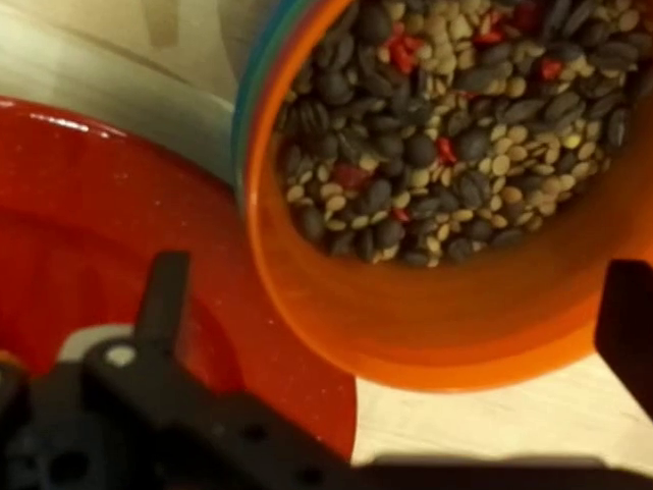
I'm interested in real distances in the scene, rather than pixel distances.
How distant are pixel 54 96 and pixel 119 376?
11.5cm

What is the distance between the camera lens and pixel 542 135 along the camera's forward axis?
8.89 inches

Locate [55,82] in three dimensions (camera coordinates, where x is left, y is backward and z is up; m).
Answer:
(0.073, -0.193, 0.044)

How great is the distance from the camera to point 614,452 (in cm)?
34.3

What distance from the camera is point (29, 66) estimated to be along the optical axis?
0.620 feet

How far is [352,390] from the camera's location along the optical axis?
25.5cm

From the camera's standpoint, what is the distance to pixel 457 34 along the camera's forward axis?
20.3 centimetres

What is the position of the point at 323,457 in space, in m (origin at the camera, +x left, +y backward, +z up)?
(0.001, -0.088, -0.024)

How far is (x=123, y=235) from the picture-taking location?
0.214 metres

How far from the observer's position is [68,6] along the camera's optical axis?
0.604 ft

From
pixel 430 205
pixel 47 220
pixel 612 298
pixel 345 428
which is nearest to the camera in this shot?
pixel 612 298

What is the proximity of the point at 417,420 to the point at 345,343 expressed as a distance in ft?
0.376

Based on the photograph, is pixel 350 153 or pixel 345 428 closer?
pixel 350 153

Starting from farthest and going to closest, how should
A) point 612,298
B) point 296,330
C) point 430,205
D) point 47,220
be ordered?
point 430,205
point 47,220
point 296,330
point 612,298

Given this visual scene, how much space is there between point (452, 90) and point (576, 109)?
0.125ft

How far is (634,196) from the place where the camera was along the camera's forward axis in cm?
22.8

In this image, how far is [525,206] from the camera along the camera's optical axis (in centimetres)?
23.9

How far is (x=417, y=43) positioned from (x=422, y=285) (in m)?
0.074

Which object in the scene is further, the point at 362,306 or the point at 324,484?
the point at 362,306

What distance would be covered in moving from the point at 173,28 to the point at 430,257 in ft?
0.344

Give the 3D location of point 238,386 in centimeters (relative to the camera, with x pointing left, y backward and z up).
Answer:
(3.0, -25.8, -4.8)

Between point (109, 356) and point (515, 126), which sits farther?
point (515, 126)

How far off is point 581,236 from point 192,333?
0.414 ft
